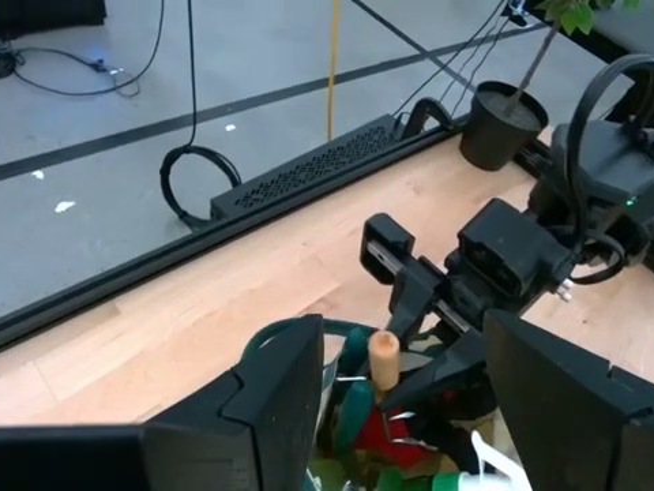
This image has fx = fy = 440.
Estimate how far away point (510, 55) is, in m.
3.234
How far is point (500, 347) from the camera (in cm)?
9.5
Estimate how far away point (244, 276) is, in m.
0.472
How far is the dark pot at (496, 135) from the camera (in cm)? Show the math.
True size ≈ 9.7 cm
Opposite edges: (470, 114), (527, 143)
Apparent size = sqrt((527 - 470)^2 + (143 - 114)^2) = 64 px
Depth = focal length * true size / apparent size = 440 * 9.7 / 64 = 66.7 cm
